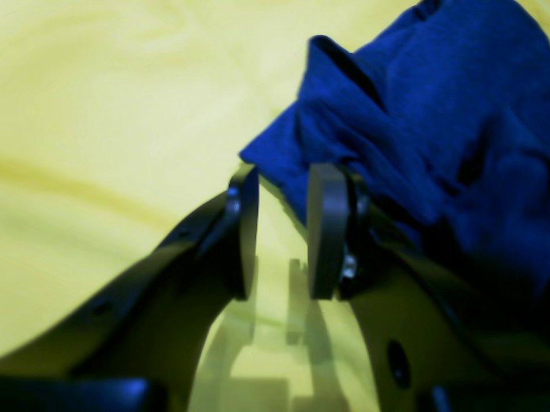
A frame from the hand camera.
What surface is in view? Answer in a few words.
A pale yellow, softly creased surface
depth of the spot at (365, 372)
Use a full sentence.
In this image, the depth of the spot at (365, 372) is roughly 0.180 meters.
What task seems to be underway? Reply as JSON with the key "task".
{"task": "handling or picking up a piece of cloth"}
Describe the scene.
A dark two-fingered gripper reaches in from the bottom of the view, with its fingers apart. Beyond it, a crumpled piece of blue fabric lies toward the right on a pale yellow surface. The surface has soft creases and shows the gripper's shadows.
how far is the spot at (314, 381) from the crumpled T-shirt @ (469, 142) in real life
Reply in plain English.
Straight-line distance, the crumpled T-shirt @ (469, 142) to the spot at (314, 381): 0.180 meters.
Is the crumpled T-shirt @ (469, 142) out past 0.3 meters from the camera?
nope
From where this photo was taken, how far away is the spot at (157, 277)? Use a full sentence.
The range from the camera to the spot at (157, 277) is 0.067 meters.
